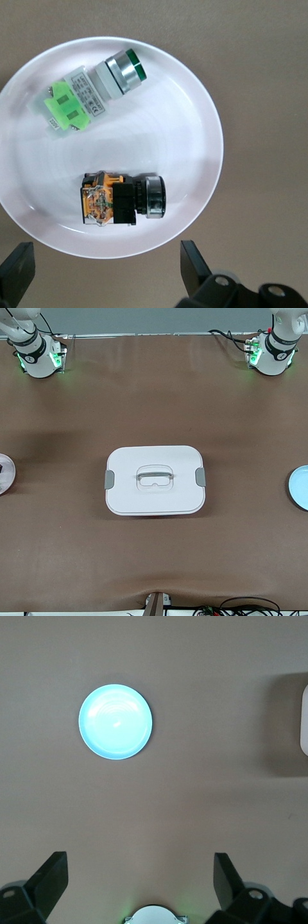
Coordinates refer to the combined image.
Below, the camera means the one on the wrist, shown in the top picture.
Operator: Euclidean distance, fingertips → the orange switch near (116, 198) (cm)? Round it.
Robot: 4 cm
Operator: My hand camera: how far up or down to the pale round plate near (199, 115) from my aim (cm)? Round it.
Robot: up 9 cm
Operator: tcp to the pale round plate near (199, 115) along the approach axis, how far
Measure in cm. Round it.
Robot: 4 cm
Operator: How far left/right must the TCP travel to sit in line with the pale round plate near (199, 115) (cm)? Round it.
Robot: right 7 cm
